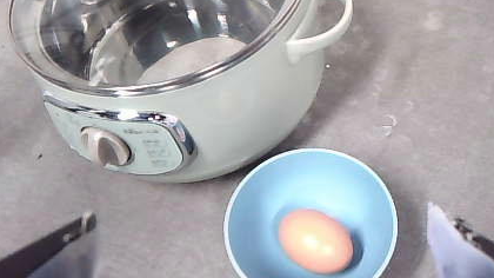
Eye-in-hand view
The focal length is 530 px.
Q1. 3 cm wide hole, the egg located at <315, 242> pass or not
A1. No

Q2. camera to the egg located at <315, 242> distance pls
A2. Seen from the camera, the egg located at <315, 242> lies at a depth of 37.8 cm.

